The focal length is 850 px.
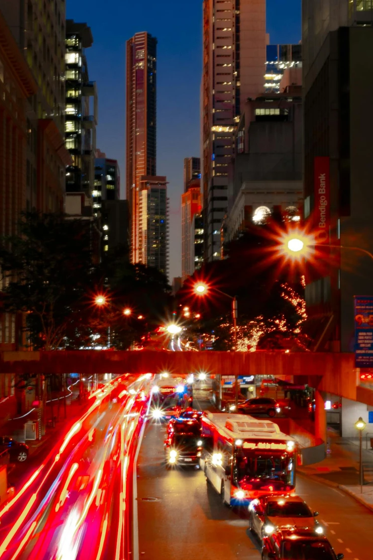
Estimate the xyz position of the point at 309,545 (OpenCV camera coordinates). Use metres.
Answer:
(2.90, 6.27, 20.17)

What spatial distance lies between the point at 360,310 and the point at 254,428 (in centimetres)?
666

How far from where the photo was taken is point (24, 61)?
242 ft

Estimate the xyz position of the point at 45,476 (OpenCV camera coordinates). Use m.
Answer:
(-6.25, 8.74, 37.21)

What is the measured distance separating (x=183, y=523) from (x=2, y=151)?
46.5 metres

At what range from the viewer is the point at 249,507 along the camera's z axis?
30.1 meters

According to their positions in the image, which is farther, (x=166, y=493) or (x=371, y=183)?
(x=371, y=183)

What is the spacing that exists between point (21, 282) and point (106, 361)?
14.9 metres

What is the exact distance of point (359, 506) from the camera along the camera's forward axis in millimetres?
33207

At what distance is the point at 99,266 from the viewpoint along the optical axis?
218 ft

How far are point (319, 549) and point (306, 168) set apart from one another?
54.8 metres

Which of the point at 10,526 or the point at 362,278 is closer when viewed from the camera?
the point at 10,526

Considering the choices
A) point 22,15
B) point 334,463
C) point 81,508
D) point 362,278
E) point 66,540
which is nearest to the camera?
point 66,540

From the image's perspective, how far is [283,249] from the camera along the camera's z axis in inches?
2821

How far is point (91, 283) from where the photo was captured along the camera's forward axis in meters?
64.1

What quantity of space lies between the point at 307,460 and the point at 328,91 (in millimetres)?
29251

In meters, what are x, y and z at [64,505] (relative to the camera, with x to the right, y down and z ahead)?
(-4.43, 8.21, 30.51)

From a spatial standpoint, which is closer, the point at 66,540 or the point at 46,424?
the point at 66,540

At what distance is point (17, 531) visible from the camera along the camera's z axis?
26.5m

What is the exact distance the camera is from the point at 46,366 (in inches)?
1933

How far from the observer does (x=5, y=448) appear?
3987 centimetres

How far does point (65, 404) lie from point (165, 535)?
48.5 m

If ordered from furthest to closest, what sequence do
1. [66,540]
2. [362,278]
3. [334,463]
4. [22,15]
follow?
[22,15], [362,278], [334,463], [66,540]
